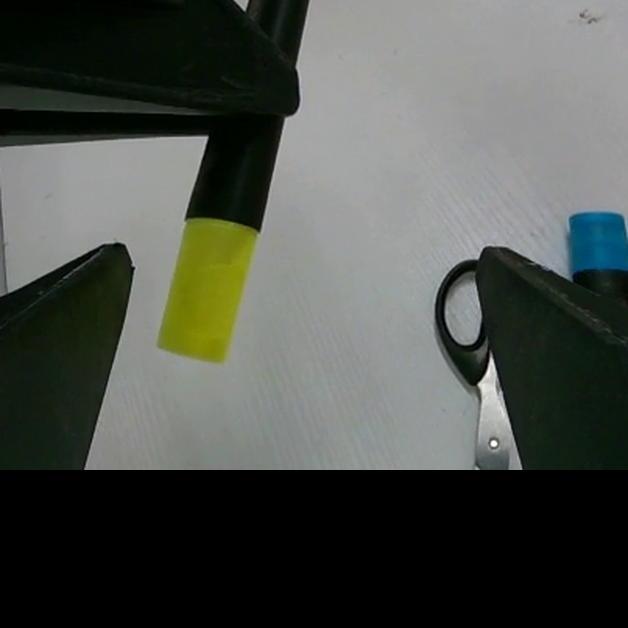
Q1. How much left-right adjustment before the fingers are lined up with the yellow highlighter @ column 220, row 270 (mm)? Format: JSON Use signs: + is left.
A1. {"left_mm": 19}

